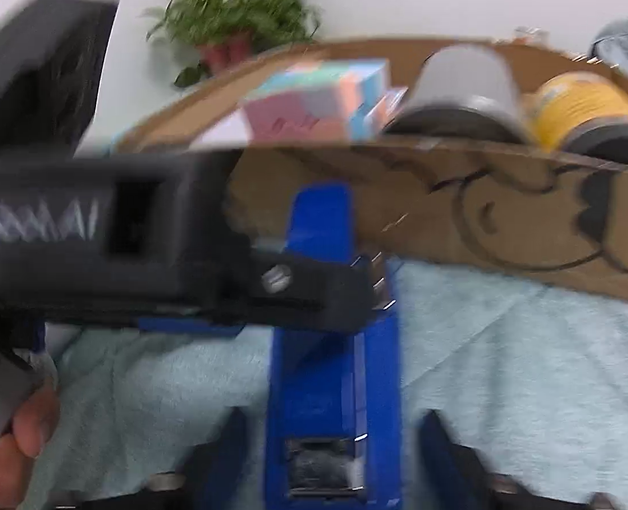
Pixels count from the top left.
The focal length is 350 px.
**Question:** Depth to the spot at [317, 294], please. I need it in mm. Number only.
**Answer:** 83

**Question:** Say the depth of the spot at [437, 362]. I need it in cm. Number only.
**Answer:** 12.0

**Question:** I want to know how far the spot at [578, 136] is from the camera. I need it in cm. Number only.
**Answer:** 10.4

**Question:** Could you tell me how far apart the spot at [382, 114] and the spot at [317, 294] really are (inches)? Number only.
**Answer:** 4.5

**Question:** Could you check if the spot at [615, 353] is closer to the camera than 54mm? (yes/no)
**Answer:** No

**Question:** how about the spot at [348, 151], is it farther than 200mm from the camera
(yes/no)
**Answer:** No

